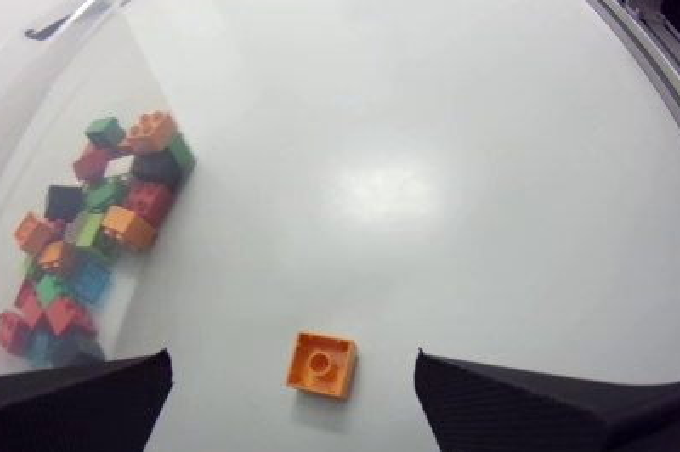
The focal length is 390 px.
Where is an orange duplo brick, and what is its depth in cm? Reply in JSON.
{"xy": [325, 354], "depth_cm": 20.2}
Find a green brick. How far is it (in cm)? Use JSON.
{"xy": [106, 133], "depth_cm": 22.7}
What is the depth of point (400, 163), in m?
0.266
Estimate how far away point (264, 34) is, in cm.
40.1
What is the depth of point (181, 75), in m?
0.412
